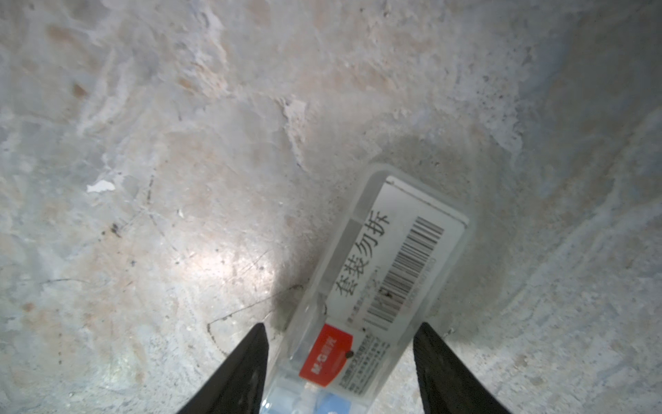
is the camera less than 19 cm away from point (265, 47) yes
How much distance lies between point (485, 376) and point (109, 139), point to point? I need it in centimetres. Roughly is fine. 19
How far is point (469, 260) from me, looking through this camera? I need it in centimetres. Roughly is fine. 10
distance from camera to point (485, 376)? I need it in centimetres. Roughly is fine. 11
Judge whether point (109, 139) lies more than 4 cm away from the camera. yes
